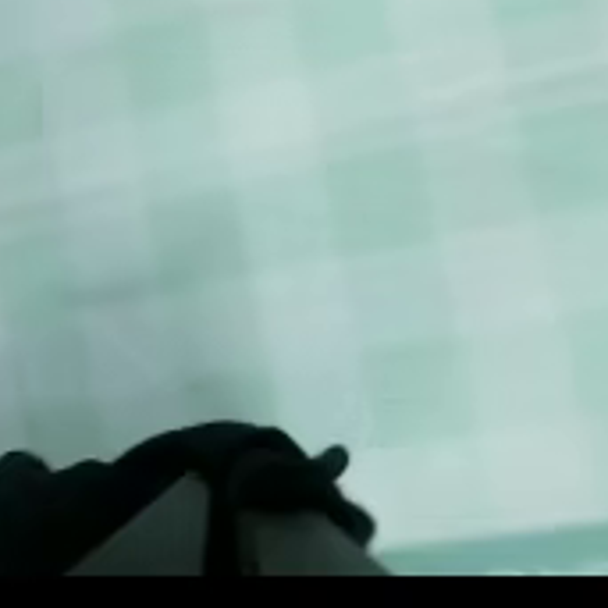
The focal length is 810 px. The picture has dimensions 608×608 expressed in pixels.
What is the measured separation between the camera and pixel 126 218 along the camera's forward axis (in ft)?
1.202

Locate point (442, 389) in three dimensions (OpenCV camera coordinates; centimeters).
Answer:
(5.8, 3.6, 35.3)

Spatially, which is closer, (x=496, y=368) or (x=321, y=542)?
(x=321, y=542)

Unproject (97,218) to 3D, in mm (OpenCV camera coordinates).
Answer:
(-94, -39, 368)

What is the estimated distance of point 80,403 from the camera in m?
0.367

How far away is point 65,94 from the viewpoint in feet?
1.217

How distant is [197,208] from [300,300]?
0.062 meters

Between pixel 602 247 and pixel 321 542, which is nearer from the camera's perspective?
pixel 321 542

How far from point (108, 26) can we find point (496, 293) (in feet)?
0.691

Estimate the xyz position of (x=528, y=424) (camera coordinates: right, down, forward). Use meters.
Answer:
(0.091, 0.050, 0.346)

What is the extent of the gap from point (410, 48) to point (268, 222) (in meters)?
0.096

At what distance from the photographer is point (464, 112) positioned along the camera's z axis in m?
0.356

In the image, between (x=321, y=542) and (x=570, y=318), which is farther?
(x=570, y=318)

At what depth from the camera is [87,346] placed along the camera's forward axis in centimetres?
36.7

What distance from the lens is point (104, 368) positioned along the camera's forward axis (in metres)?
0.366

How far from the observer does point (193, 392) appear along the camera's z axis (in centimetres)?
36.2

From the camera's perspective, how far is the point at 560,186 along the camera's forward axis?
35.1 cm

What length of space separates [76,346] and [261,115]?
0.440 ft

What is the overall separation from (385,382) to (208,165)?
124 mm

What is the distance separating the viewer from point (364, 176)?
1.175ft

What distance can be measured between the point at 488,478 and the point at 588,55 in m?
0.178
